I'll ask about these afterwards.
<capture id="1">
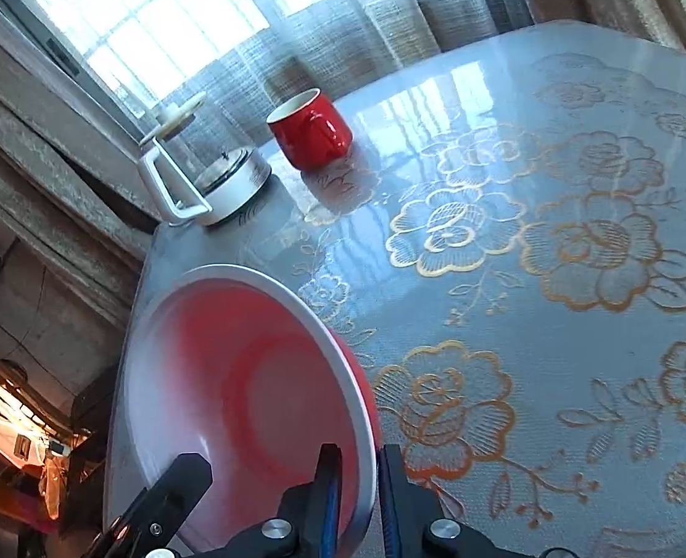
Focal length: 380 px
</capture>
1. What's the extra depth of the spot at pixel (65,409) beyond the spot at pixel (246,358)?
111.9 cm
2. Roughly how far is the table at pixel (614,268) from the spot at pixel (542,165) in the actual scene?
13.3 cm
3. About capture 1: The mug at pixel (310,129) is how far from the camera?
42.8 cm
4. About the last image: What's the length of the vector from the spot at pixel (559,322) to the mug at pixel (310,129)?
34.9 cm
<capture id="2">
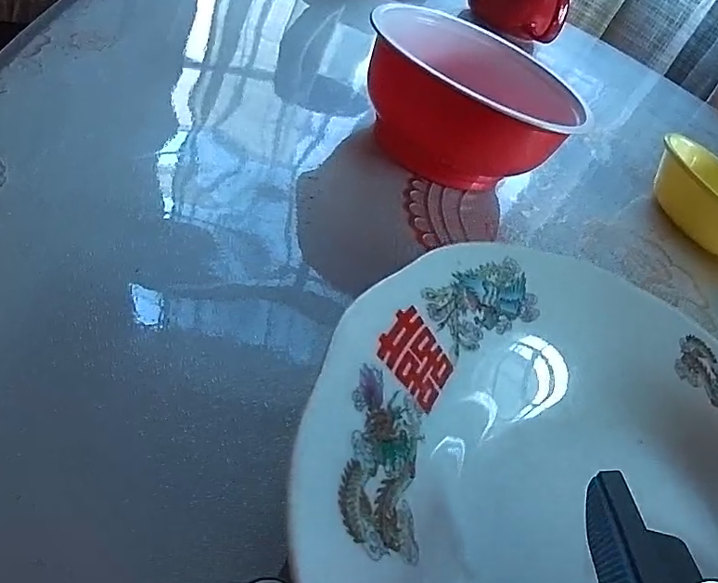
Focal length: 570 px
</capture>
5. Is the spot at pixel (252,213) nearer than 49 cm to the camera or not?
Yep
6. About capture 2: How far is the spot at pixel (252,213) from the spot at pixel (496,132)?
10.6 cm
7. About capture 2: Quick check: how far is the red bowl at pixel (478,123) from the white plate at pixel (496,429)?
13.6 cm
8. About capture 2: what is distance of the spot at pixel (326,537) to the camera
8.3 cm
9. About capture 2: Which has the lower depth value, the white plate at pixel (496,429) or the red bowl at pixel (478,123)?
The white plate
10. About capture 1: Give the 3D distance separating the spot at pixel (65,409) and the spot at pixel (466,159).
177.0 cm
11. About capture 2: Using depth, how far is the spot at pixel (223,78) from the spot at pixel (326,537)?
23.5 cm
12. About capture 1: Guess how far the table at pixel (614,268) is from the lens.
19.9 cm
